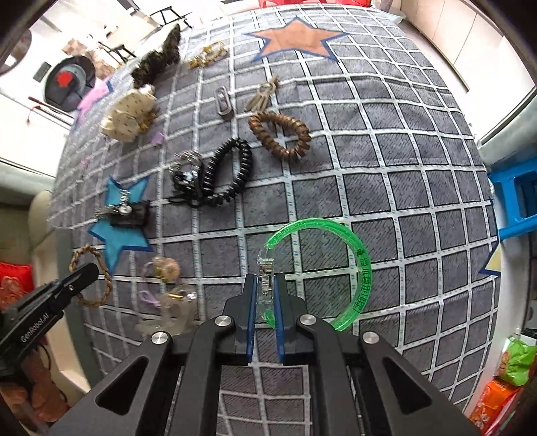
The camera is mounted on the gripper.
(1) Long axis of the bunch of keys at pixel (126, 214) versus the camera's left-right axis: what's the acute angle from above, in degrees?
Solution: 6
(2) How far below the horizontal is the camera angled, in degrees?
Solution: 75
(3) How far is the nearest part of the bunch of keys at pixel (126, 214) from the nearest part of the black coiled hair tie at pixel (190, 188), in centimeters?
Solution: 3
